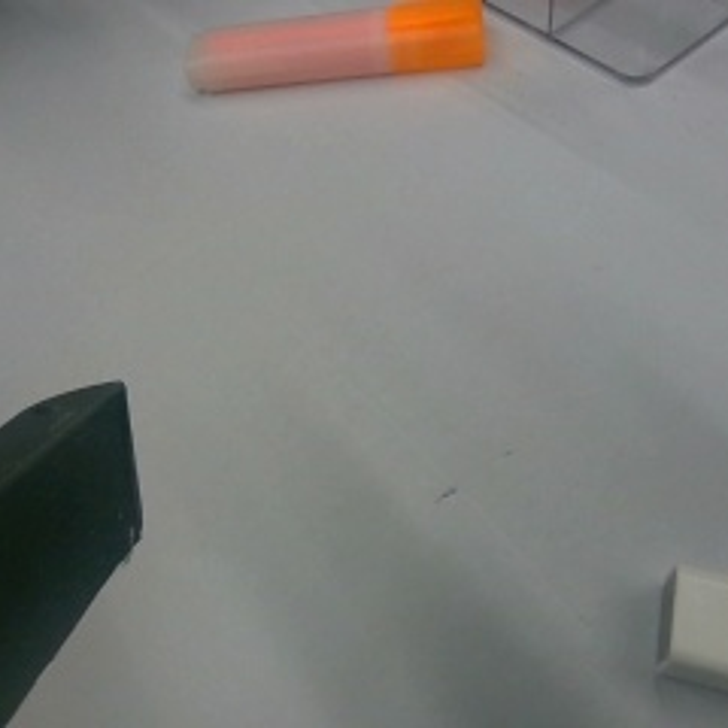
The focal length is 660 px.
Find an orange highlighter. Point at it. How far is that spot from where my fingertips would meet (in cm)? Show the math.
Where the fingertips would meet: at (448, 401), depth ≈ 11.2 cm
Orange highlighter: at (417, 37), depth ≈ 24.0 cm
Ahead = object depth − fingertip depth = 24.0 − 11.2 = 12.8 cm
Right of the fingertips ≈ -0.1 cm
Down from the fingertips ≈ -12.5 cm
Straight-line distance = √(ahead² + right² + down²) = √(12.8² + (-0.1)² + (-12.5)²) = 17.9 cm
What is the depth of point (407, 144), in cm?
23.2
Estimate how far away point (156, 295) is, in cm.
21.4
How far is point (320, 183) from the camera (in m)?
0.228
